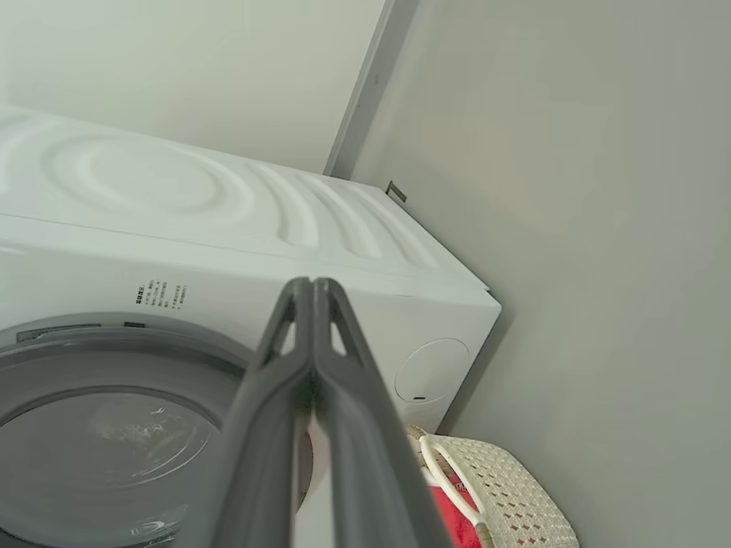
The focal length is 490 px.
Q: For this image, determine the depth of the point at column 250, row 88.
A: ~0.775m
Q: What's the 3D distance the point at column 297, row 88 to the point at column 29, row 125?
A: ~0.450m
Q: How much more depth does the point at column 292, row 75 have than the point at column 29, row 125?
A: ~0.322m
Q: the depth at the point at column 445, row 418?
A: ~0.635m
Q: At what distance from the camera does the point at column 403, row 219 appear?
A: ~0.663m
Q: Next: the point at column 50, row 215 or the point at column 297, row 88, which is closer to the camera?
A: The point at column 50, row 215
